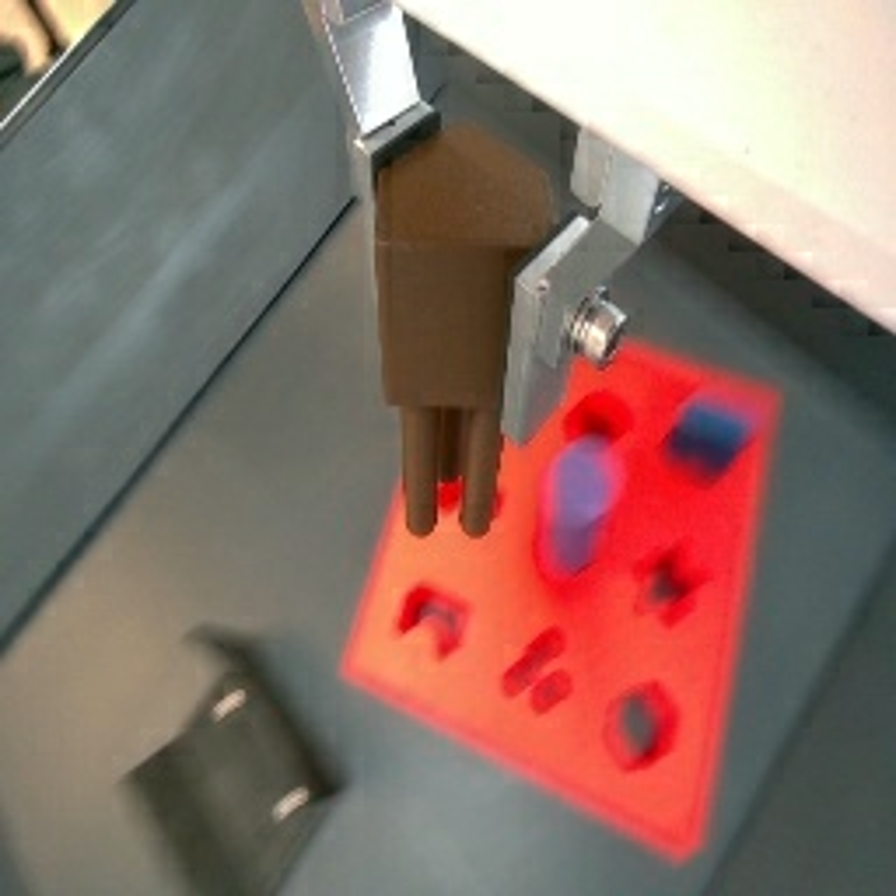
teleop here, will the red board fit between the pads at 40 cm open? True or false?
true
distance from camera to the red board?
roughly 34.1 cm
